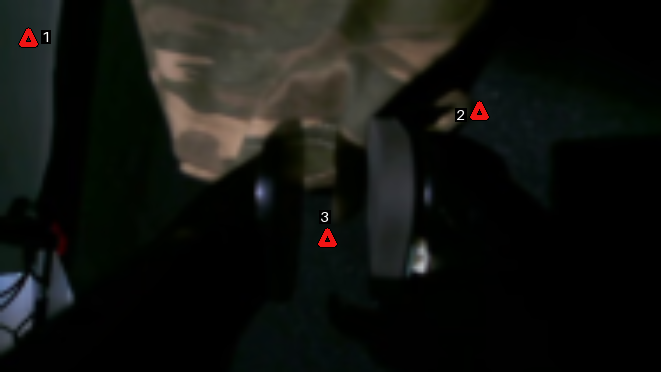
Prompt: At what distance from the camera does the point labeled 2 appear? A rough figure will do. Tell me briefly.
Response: 13cm or so.

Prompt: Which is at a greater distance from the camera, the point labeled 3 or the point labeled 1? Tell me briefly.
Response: Probably the point labeled 1.

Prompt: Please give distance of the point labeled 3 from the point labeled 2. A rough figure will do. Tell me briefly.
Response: I get 9cm.

